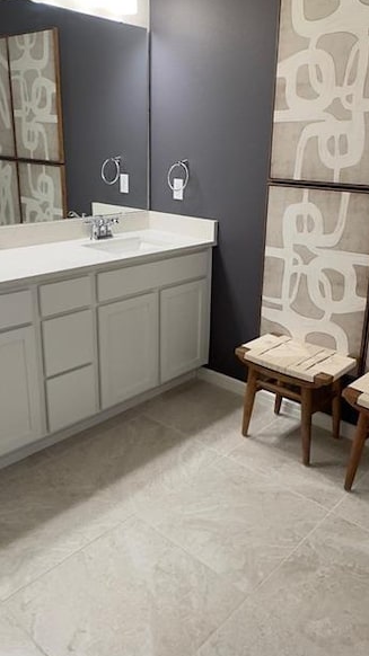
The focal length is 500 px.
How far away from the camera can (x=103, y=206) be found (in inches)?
117

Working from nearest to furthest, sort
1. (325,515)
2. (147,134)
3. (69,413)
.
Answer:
(325,515)
(69,413)
(147,134)

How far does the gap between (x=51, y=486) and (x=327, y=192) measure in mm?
1841

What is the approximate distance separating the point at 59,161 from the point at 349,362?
6.08 ft

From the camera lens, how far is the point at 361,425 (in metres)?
2.11

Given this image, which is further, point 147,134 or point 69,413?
point 147,134

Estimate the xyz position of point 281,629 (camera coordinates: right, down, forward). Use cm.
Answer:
(30, 93, 161)

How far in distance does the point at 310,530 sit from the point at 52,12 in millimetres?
2708

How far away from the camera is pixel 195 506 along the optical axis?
213cm

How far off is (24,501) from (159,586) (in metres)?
0.72

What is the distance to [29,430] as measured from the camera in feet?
7.60

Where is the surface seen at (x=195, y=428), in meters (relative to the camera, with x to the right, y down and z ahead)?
(0.06, 0.52, 2.69)

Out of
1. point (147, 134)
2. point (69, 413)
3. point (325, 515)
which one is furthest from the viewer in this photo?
point (147, 134)

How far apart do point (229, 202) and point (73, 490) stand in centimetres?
167

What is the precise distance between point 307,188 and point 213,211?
2.06 ft

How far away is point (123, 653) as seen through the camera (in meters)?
1.54

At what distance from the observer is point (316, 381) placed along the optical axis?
225 cm

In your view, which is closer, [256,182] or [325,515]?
[325,515]

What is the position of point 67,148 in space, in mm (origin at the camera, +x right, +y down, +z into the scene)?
(-649, -1007, 2730)

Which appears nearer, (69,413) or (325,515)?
(325,515)

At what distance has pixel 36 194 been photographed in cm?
265

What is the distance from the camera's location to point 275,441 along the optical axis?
2599 mm

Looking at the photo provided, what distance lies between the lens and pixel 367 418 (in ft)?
6.85
